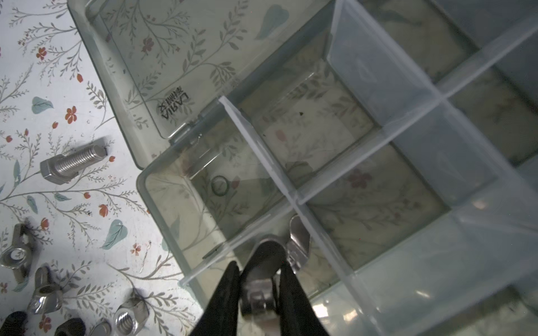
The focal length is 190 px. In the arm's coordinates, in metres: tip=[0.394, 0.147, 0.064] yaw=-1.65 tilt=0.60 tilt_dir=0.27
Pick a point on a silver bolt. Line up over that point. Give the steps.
Silver bolt: at (60, 168)
Going straight down, the gripper lands at: (257, 271)
Offset right in the image ≈ -0.192 m
Offset up in the image ≈ 0.053 m
Image right, in the arm's axes = (cos(yaw), sin(yaw)) = (cos(-1.65), sin(-1.65)) = (-0.079, -0.997)
Image up, in the arm's axes = (-sin(yaw), cos(yaw)) = (0.997, -0.079)
Move = offset right · image right + offset up · image up = -0.192 · (-0.079, -0.997) + 0.053 · (0.997, -0.079) = (0.068, 0.187) m
Goal = tip + move = (0.394, 0.147) + (0.068, 0.187) = (0.462, 0.334) m
Length of the move = √(0.068² + 0.187²) = 0.199 m
Already lined up (within 0.02 m)? 0.199 ≥ 0.02, so no
